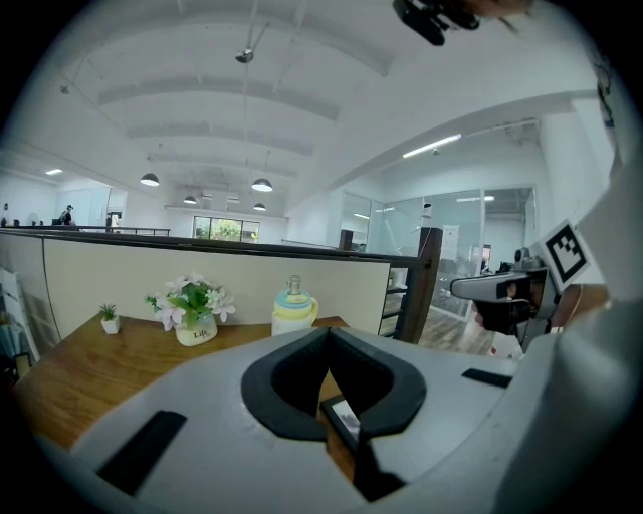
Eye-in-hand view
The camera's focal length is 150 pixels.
The spot at pixel (x=276, y=224) is at a depth of 513 centimetres.
The spot at pixel (x=390, y=205) sits 385 centimetres from the camera.
The camera depth at the spot at pixel (x=239, y=236) is 486 centimetres.
Measured point to point, the spot at pixel (x=338, y=123) and the spot at pixel (x=276, y=224) are 363 centimetres apart.
The depth offset of the spot at pixel (x=463, y=228) relative to the spot at pixel (x=263, y=262) is 171 centimetres.
The camera sees the spot at pixel (x=331, y=203) at a depth of 343 centimetres.
Along the camera's viewing axis, the spot at pixel (x=338, y=123) is 259 centimetres out.
